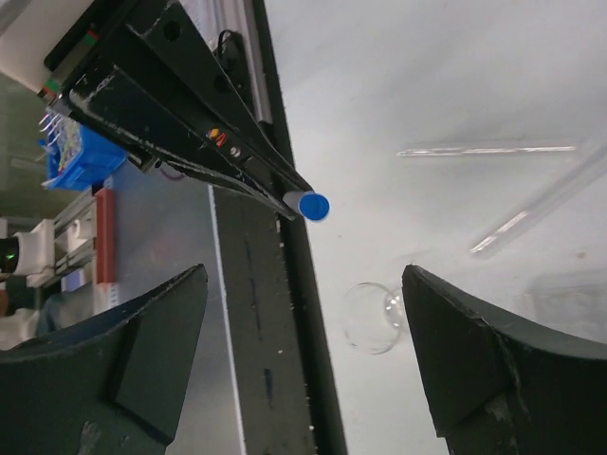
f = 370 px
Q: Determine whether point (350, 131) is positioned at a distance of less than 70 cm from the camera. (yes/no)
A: yes
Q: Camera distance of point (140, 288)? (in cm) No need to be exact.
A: about 68 cm
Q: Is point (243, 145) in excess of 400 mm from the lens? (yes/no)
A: no
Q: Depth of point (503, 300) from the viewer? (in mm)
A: about 298 mm
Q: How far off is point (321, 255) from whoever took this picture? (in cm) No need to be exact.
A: about 42 cm
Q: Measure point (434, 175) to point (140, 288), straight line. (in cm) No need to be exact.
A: about 57 cm
